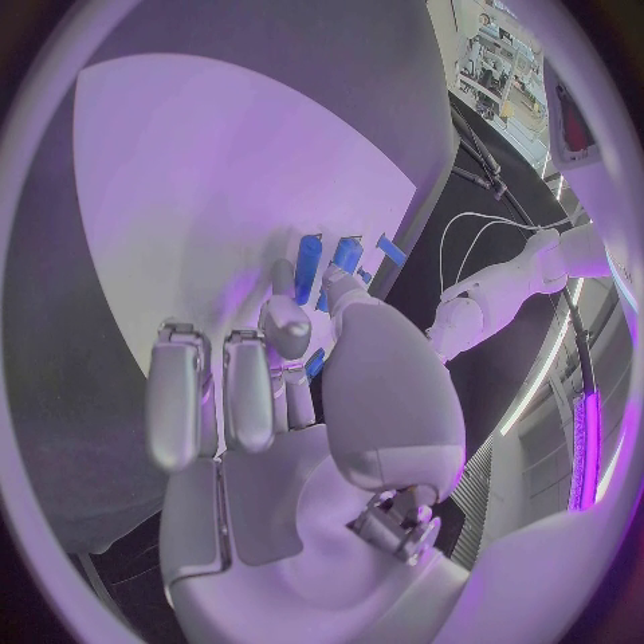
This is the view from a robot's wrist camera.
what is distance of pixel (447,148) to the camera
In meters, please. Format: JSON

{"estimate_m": 0.282}

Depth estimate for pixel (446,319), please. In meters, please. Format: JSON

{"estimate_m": 0.311}

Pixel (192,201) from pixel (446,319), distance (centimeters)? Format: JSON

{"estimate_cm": 40.7}

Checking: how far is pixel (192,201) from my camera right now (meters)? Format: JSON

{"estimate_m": 0.061}

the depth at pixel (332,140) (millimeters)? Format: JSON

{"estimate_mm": 94}

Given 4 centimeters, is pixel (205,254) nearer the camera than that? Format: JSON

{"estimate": false}

